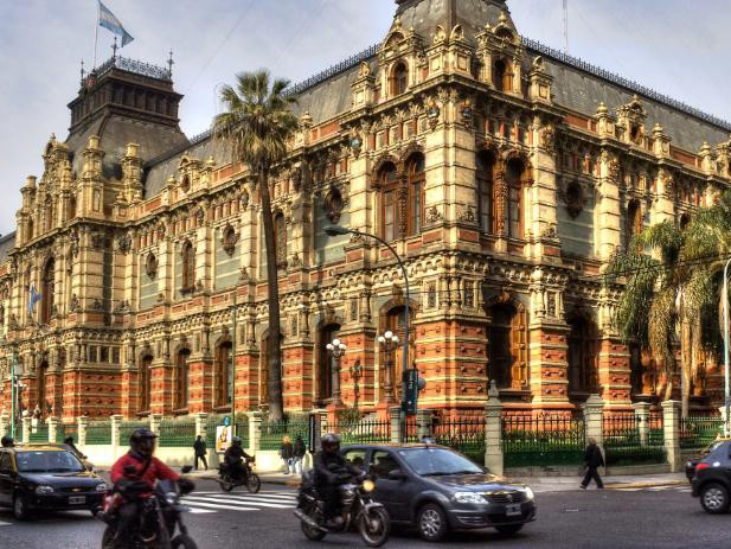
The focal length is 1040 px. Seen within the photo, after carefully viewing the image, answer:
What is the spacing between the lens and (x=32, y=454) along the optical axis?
22.7 metres

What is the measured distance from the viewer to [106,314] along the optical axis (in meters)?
63.1

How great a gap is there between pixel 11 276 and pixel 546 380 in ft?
158

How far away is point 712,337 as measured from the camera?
41950mm

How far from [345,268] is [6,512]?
2227 cm

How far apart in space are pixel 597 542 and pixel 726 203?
27.6m

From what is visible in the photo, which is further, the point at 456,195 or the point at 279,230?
the point at 279,230

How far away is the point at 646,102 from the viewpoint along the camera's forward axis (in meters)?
54.2

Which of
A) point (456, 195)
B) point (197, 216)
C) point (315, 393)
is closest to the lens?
point (456, 195)

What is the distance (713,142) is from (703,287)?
21.9 m

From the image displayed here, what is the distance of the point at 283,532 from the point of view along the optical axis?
722 inches

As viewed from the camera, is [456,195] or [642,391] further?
[642,391]

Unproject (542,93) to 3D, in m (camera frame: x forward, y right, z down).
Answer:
(43.49, 7.43, -7.63)

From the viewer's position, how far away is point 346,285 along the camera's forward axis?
43970 mm

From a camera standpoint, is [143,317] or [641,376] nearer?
[641,376]

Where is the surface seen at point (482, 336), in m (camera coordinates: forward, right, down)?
(39.23, 4.44, 2.34)

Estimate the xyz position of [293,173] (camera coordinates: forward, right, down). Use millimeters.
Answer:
(49106, -3399, -4743)

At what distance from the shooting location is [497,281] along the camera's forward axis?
1587 inches

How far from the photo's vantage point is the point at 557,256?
4244 cm

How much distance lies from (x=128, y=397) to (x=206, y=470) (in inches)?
784

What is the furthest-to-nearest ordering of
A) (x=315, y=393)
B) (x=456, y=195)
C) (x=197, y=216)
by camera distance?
1. (x=197, y=216)
2. (x=315, y=393)
3. (x=456, y=195)

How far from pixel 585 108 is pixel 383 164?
38.8 ft

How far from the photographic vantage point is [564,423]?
38181mm
